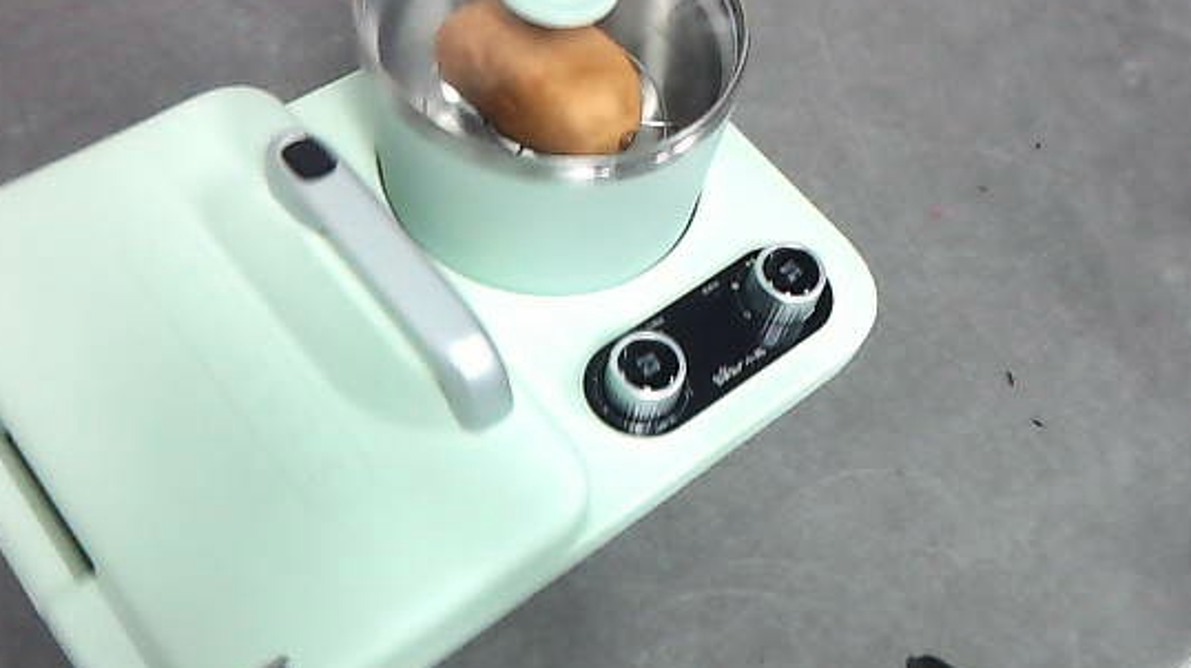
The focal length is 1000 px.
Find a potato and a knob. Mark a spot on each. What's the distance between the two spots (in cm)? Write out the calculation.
Potato: at (554, 87), depth ≈ 39.7 cm
Knob: at (643, 383), depth ≈ 42.1 cm
Difference in the image plane ≈ 12.1 cm
Depth difference = 42.1 - 39.7 = 2.4 cm
Straight-line distance = sqrt(difference in the image plane^2 + depth difference^2) = sqrt(12.1^2 + 2.4^2) = 12.3 cm
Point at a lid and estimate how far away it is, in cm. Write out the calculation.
Pixel: (678, 14)
Edges: (361, 49), (744, 49)
Apparent span = 744 - 361 = 383 px
True span ≈ 15.1 cm
Distance from the camera = focal length * true span / apparent span = 1000 * 15.1 / 383 = 39.4 cm
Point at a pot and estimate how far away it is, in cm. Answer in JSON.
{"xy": [521, 220], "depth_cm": 40.0}
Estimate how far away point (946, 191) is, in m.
0.58
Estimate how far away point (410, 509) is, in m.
0.37
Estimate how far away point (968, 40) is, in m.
0.63
